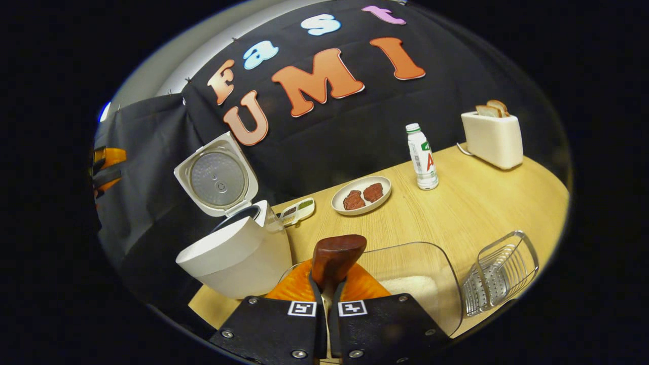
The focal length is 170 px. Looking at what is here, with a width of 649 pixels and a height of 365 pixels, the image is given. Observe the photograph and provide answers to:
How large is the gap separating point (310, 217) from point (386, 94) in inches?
26.12

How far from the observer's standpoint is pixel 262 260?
247mm

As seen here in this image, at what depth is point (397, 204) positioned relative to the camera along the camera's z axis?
15.86 inches

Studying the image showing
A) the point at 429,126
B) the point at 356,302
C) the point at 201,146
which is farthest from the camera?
the point at 201,146

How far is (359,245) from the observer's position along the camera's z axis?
0.09m

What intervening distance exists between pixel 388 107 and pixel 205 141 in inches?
45.45

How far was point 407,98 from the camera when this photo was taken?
0.55m

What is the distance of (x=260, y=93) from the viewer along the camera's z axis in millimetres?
675

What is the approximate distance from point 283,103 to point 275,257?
747 mm

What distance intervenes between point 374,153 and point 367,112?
0.710ft

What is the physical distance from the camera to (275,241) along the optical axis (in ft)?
1.01

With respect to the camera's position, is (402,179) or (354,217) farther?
(402,179)

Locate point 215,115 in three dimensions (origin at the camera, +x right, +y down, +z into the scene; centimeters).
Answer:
(-72.0, -51.6, 79.0)

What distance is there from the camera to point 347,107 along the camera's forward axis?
0.65m

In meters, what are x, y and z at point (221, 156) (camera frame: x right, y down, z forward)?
(-0.304, -0.097, 0.402)

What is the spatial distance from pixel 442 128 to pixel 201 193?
3.304 ft

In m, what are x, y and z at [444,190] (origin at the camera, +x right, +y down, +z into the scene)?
(0.307, 0.014, 0.339)

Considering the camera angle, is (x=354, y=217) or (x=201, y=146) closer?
(x=354, y=217)

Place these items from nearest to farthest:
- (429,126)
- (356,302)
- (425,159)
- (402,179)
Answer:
(356,302)
(425,159)
(402,179)
(429,126)

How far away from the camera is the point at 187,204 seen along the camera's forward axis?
68.4cm

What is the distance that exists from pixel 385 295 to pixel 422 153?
37.3 cm

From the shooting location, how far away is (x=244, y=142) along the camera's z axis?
2.781 ft

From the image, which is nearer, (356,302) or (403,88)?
(356,302)
